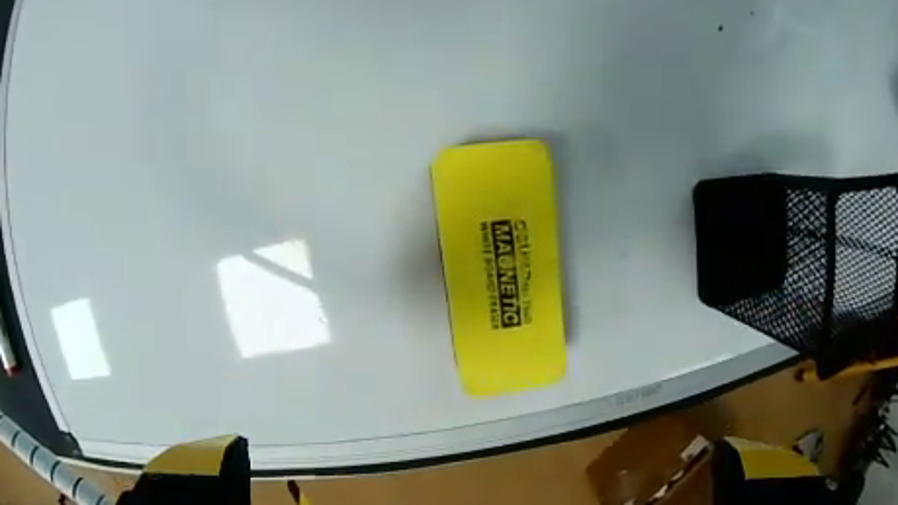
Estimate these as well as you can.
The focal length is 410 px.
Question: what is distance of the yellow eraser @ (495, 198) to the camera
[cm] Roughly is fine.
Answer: 16

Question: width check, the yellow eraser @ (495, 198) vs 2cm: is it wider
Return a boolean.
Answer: True

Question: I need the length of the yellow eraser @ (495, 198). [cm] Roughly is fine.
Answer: 11

